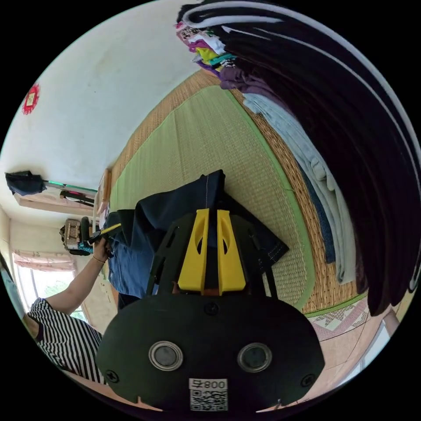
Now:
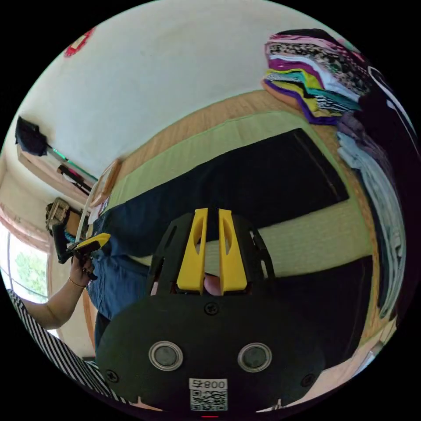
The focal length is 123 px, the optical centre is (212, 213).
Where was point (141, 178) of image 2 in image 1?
[126, 179]
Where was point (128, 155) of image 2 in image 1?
[114, 163]
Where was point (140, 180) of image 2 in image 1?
[125, 182]
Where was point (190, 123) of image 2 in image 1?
[149, 123]
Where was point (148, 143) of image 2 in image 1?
[125, 148]
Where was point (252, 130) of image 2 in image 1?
[185, 115]
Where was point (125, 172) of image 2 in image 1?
[115, 178]
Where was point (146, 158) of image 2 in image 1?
[126, 162]
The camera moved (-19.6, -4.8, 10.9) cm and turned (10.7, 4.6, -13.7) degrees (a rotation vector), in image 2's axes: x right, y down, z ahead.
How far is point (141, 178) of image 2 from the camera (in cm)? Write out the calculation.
In image 1: (126, 179)
Lens distortion: too large to triangulate
Depth by eye ≈ 55.5 cm
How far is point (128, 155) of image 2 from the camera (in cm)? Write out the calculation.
In image 1: (114, 163)
Lens distortion: too large to triangulate
Depth by eye ≈ 85.5 cm
